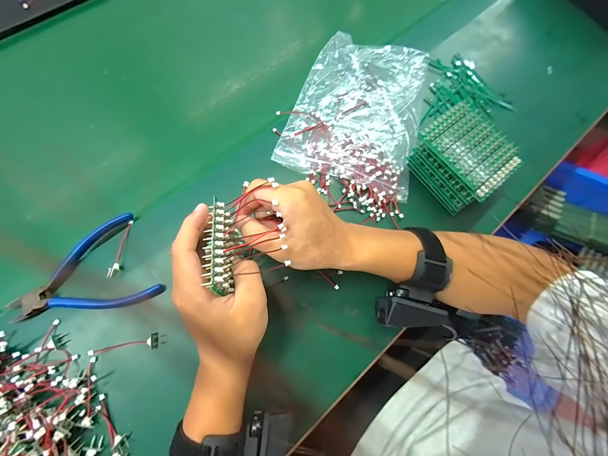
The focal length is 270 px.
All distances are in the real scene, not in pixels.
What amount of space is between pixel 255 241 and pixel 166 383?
6.91 inches

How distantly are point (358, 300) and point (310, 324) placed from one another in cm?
6.0

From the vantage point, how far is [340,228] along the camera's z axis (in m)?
0.251

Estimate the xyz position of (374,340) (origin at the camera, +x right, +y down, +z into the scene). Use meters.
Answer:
(0.076, 0.122, 0.292)

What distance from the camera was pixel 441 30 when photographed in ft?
1.419

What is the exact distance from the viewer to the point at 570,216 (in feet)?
2.314

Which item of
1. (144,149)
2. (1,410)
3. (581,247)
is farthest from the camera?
(581,247)

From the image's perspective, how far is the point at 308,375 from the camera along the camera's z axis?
27.5cm

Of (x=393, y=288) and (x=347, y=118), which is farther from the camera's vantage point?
(x=347, y=118)

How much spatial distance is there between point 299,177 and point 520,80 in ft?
1.364

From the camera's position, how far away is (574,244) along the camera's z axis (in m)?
0.720

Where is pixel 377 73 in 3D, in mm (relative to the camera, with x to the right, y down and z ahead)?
(106, -224, 392)

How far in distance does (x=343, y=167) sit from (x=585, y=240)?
31.24 inches

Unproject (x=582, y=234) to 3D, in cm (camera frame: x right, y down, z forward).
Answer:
(72.6, 1.7, 70.2)

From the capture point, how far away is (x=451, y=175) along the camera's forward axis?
0.308m

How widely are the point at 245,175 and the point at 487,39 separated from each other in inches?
17.87

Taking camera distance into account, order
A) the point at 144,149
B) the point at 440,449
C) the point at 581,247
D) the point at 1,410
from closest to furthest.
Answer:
the point at 1,410 < the point at 440,449 < the point at 144,149 < the point at 581,247

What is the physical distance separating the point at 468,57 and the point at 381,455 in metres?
0.610

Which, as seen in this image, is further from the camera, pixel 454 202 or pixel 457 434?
pixel 457 434

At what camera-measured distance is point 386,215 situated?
1.088 feet

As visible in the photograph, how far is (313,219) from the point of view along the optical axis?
0.746 ft

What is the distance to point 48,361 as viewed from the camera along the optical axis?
0.268 metres

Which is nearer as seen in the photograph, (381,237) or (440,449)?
(381,237)
